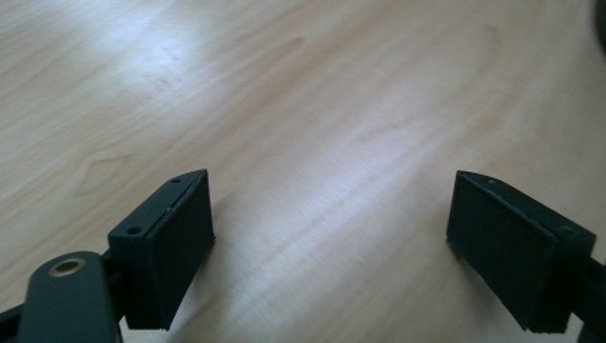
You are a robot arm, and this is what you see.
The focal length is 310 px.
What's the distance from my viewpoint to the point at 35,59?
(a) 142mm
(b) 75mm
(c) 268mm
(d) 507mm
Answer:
a
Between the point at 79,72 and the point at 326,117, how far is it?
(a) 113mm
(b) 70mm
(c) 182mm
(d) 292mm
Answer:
a
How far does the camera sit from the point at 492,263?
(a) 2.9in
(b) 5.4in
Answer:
a
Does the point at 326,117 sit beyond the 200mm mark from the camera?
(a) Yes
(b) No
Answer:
b
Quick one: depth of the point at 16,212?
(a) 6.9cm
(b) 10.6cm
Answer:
b
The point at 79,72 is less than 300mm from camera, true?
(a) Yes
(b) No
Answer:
a
